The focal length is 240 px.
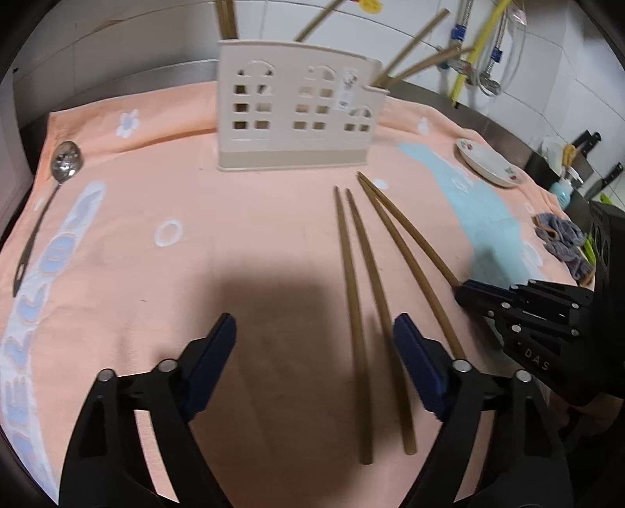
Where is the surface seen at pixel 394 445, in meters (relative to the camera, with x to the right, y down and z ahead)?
(0.045, 0.108, 0.098)

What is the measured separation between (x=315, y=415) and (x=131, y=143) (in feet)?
1.285

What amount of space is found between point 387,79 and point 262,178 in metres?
0.182

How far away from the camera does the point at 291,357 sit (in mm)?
127

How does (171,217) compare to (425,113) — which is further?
(425,113)

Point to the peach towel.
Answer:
[234, 234]

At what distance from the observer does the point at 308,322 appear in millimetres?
144

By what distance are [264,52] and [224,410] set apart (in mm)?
263

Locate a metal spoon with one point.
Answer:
[66,162]

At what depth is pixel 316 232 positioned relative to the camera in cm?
19.8

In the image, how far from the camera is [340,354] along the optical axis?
0.437 ft

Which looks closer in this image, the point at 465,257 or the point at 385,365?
the point at 385,365

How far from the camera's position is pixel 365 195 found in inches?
9.78

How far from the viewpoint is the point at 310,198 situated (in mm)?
228

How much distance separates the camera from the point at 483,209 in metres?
0.298

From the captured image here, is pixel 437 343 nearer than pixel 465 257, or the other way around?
pixel 437 343

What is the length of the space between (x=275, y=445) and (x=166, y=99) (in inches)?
15.88

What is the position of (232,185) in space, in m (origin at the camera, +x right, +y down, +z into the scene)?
(-0.082, -0.066, 0.222)

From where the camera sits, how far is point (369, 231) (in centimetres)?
21.1
